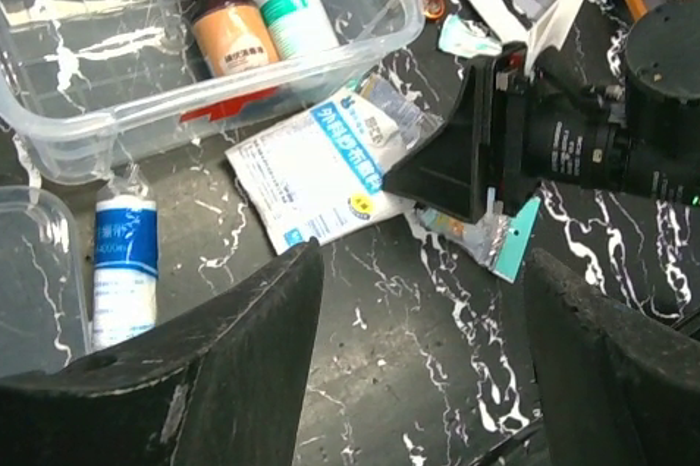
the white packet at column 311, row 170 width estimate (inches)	4
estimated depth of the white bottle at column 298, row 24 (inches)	15
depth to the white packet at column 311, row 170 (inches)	15
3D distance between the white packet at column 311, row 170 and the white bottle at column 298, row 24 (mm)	96
